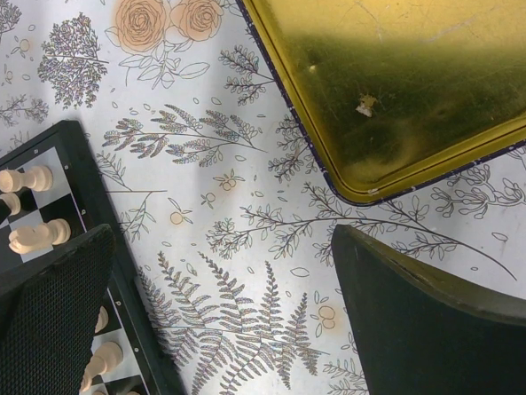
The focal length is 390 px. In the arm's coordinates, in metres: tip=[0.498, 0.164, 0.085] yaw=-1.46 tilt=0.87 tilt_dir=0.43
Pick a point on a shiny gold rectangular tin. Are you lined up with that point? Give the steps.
Shiny gold rectangular tin: at (453, 51)
Where the gripper would land if lowered straight down: (273, 209)
Offset right in the image: about 0.089 m
Offset up in the image: about 0.079 m
Image right, in the arm's axes = (cos(yaw), sin(yaw)) = (cos(-1.46), sin(-1.46)) = (0.111, -0.994)
Image up, in the arm's axes = (-sin(yaw), cos(yaw)) = (0.994, 0.111)
Move = offset right * image right + offset up * image up = 0.089 * (0.111, -0.994) + 0.079 * (0.994, 0.111) = (0.088, -0.080) m
Goal = tip + move = (0.498, 0.164) + (0.088, -0.080) = (0.586, 0.084) m
Distance to move = sqrt(0.088^2 + (-0.080)^2) = 0.119 m
Lined up (within 0.02 m)? 0.119 >= 0.02, so no
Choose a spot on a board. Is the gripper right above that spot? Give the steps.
Board: at (74, 201)
Where the gripper would land if lowered straight down: (273, 209)
Offset right in the image: about -0.130 m
Offset up in the image: about 0.002 m
Image right, in the arm's axes = (cos(yaw), sin(yaw)) = (cos(-1.46), sin(-1.46)) = (0.111, -0.994)
Image up, in the arm's axes = (-sin(yaw), cos(yaw)) = (0.994, 0.111)
Move = offset right * image right + offset up * image up = -0.130 * (0.111, -0.994) + 0.002 * (0.994, 0.111) = (-0.012, 0.129) m
Goal = tip + move = (0.498, 0.164) + (-0.012, 0.129) = (0.486, 0.293) m
Distance to move = sqrt((-0.012)^2 + 0.129^2) = 0.130 m
Lined up (within 0.02 m)? 0.130 >= 0.02, so no
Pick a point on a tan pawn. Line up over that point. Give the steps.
Tan pawn: at (35, 177)
Where the gripper would land if lowered straight down: (273, 209)
Offset right in the image: about -0.151 m
Offset up in the image: about 0.019 m
Image right, in the arm's axes = (cos(yaw), sin(yaw)) = (cos(-1.46), sin(-1.46)) = (0.111, -0.994)
Image up, in the arm's axes = (-sin(yaw), cos(yaw)) = (0.994, 0.111)
Move = offset right * image right + offset up * image up = -0.151 * (0.111, -0.994) + 0.019 * (0.994, 0.111) = (0.002, 0.152) m
Goal = tip + move = (0.498, 0.164) + (0.002, 0.152) = (0.500, 0.316) m
Distance to move = sqrt(0.002^2 + 0.152^2) = 0.152 m
Already lined up (within 0.02 m)? 0.152 >= 0.02, so no
